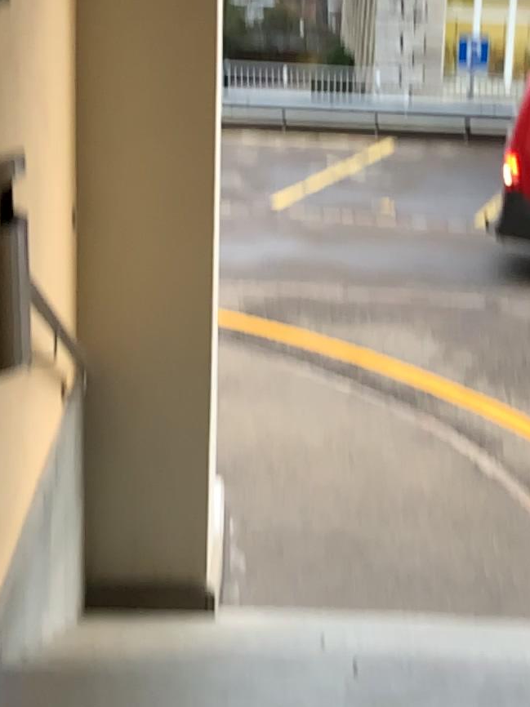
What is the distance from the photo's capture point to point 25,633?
3036 millimetres

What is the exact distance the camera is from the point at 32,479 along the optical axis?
121 inches

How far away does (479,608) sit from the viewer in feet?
15.0

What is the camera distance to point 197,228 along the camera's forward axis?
4.46m

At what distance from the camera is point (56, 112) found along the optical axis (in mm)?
3586

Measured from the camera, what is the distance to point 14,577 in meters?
2.94

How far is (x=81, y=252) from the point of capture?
4.50 m

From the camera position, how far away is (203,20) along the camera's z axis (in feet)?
13.9
